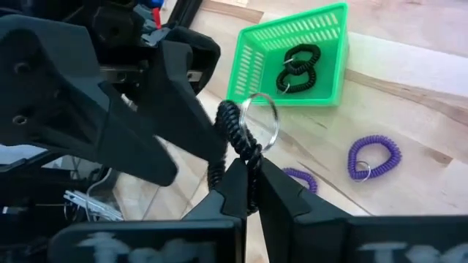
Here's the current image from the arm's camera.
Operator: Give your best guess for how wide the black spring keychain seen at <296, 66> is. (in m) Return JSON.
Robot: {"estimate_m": 0.042}
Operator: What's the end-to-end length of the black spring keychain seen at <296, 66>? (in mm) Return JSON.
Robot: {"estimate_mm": 68}
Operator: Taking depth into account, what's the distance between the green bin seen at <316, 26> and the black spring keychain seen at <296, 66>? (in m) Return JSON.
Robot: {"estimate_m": 0.054}
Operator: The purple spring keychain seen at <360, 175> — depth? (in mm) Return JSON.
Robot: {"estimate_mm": 256}
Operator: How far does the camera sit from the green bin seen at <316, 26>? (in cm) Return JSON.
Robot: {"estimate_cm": 29.3}
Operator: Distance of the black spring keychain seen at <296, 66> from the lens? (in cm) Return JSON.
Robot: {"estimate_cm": 32.3}
